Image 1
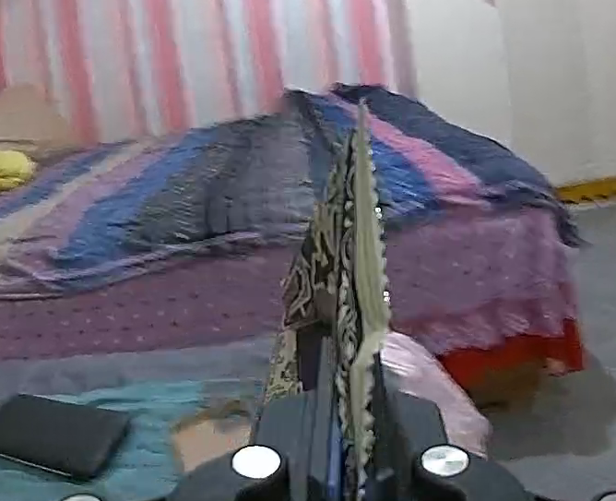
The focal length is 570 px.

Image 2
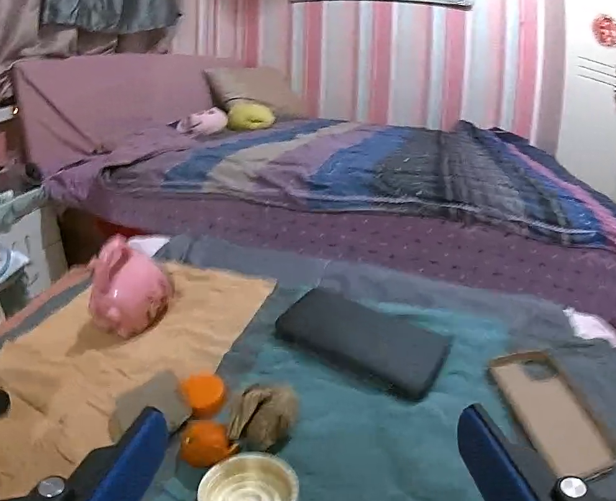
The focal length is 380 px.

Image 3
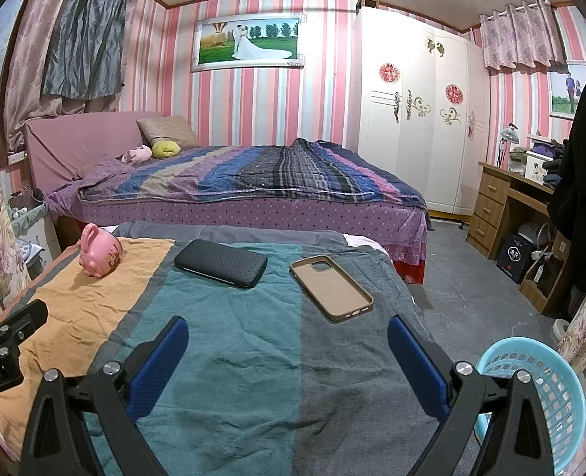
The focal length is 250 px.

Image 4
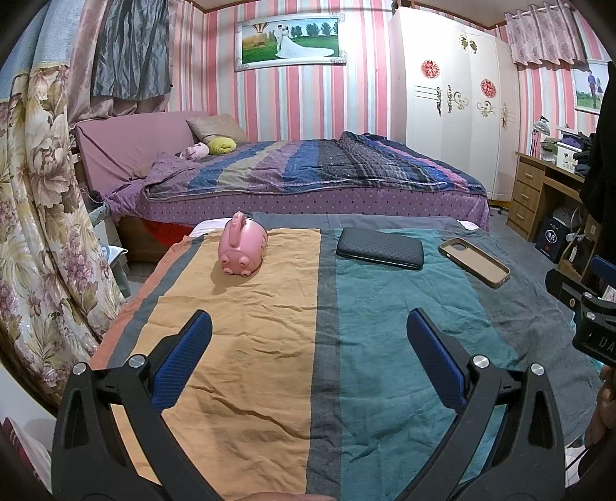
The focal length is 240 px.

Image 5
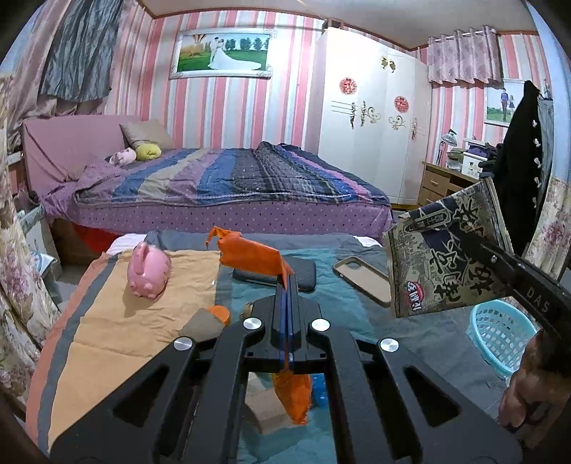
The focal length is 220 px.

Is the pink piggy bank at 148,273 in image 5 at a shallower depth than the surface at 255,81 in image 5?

yes

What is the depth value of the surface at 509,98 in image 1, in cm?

223 cm

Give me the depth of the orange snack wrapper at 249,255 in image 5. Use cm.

12 cm

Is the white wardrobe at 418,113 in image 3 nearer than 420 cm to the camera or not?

yes

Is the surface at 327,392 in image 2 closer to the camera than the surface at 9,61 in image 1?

yes

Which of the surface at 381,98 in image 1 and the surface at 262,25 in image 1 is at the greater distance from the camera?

the surface at 262,25 in image 1

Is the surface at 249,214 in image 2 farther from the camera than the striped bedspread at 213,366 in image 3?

yes

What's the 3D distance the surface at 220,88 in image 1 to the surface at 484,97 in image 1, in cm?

135 cm

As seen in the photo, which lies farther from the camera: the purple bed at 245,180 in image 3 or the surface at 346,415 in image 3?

the purple bed at 245,180 in image 3

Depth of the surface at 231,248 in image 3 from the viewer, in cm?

43 cm

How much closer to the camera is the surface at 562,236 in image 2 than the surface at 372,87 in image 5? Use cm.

127 cm

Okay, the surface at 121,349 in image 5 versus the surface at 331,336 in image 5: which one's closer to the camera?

the surface at 331,336 in image 5

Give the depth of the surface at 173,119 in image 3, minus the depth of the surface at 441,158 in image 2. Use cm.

119 cm

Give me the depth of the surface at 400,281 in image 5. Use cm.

18 cm

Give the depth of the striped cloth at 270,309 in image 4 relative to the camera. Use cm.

30 cm

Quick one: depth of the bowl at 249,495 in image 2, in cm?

20 cm

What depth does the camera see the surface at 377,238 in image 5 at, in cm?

109 cm

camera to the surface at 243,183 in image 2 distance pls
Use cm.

102 cm

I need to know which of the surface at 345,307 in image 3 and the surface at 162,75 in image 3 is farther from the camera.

the surface at 162,75 in image 3

